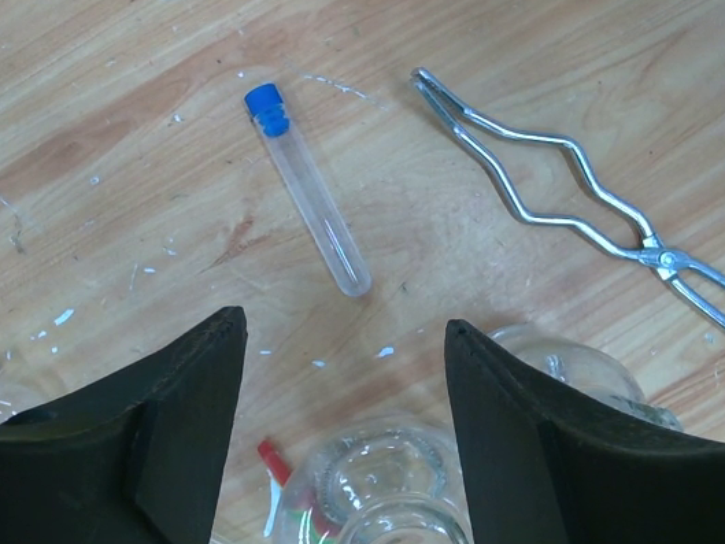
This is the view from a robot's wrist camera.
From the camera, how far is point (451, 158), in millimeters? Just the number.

206

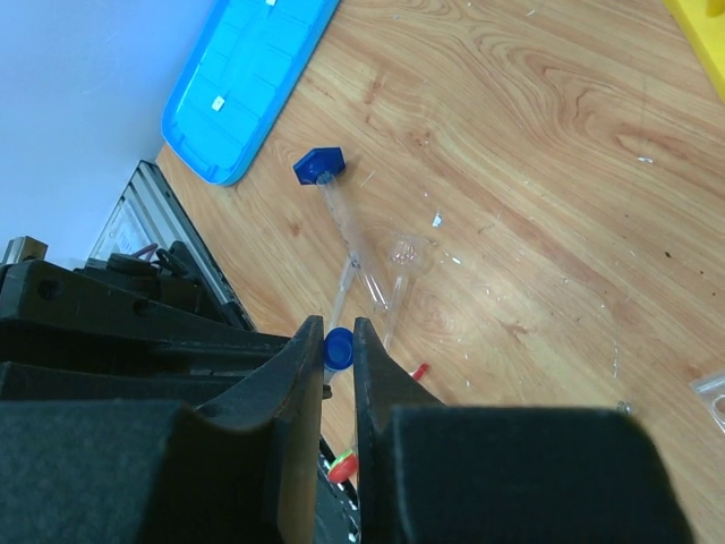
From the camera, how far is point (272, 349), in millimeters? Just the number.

186

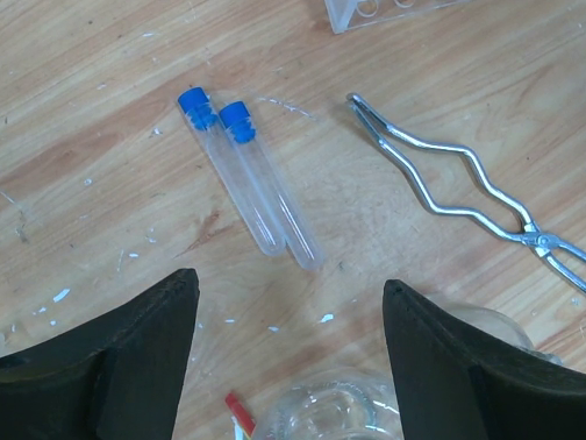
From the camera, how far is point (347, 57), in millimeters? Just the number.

222

